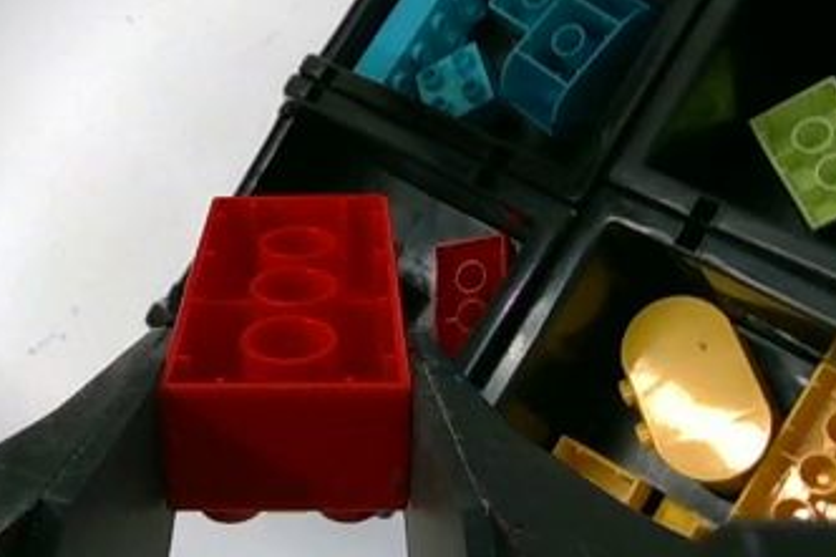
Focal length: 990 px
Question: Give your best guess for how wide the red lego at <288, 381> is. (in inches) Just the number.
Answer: 1.2

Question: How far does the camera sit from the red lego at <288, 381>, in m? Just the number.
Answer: 0.127

